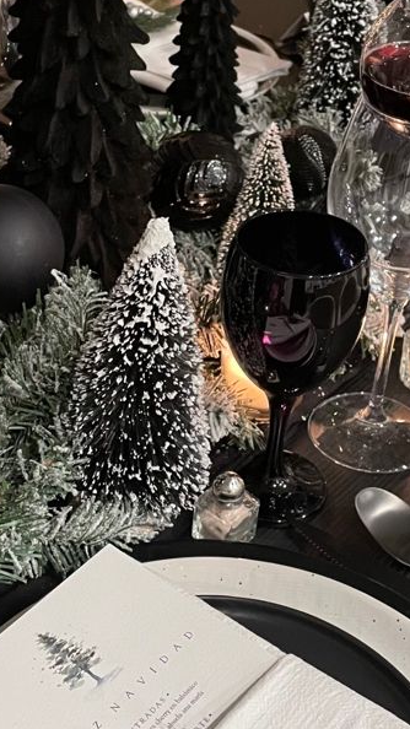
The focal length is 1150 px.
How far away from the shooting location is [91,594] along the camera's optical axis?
554 millimetres

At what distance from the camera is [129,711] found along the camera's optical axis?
0.50m

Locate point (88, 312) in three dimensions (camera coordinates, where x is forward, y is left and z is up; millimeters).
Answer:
(749, 76, 34)

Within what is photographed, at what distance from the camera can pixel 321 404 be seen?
2.58 feet

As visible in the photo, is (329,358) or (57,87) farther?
(57,87)

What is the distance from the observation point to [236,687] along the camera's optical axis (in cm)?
51

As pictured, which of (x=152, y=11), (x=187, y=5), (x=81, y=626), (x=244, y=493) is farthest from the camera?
(x=152, y=11)

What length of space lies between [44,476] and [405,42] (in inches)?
14.4

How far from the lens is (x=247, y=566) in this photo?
59 cm

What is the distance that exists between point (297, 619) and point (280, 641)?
0.02 m

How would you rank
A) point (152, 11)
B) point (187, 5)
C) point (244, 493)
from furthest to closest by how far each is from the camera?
point (152, 11) > point (187, 5) > point (244, 493)

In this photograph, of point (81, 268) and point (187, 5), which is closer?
point (81, 268)

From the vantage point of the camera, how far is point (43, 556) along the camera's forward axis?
2.01ft

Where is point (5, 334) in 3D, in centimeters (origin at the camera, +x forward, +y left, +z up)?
(75, 13, 2)

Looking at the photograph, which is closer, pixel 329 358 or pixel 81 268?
pixel 329 358

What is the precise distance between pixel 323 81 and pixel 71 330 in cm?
42

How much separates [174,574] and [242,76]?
0.68 meters

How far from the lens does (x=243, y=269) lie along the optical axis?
2.01 feet

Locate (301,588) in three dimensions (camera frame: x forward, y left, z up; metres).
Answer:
(0.58, -0.05, -0.11)

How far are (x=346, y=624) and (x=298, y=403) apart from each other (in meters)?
0.24

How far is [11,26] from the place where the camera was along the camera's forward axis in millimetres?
859

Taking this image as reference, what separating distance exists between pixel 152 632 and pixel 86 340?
0.25 metres

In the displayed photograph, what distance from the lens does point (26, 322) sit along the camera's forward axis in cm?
75
